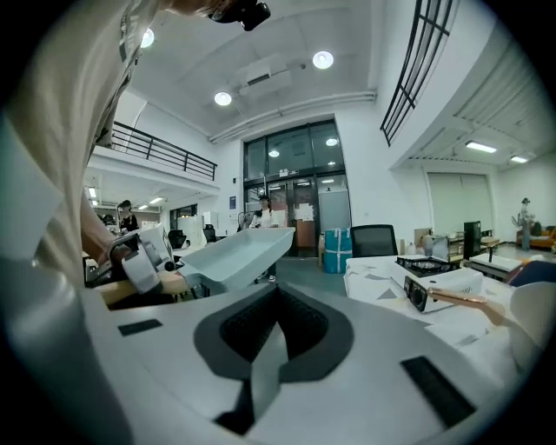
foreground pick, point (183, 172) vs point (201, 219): point (183, 172)
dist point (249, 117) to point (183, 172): 9.9 ft
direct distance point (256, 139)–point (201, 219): 12.3 ft
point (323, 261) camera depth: 9.1 ft
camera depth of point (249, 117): 13.3 ft
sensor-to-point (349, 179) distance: 10.5 ft
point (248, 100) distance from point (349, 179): 12.9 ft
